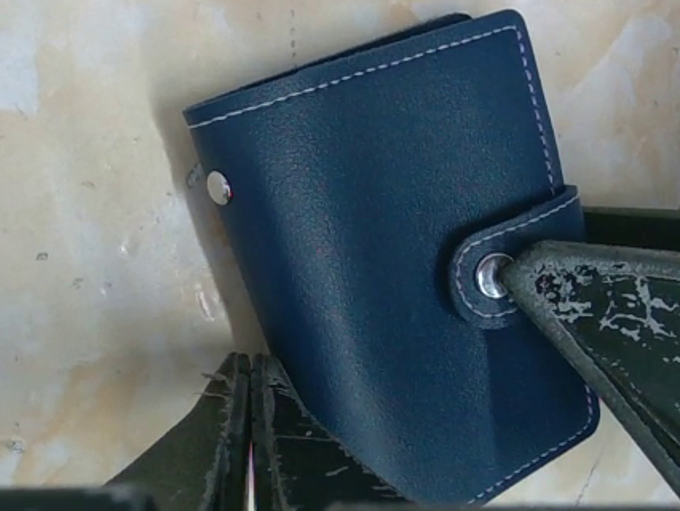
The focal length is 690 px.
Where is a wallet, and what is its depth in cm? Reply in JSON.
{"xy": [377, 155], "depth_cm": 13.6}
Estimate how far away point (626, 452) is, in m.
0.20
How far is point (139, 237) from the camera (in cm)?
14.1
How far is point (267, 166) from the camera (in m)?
0.13
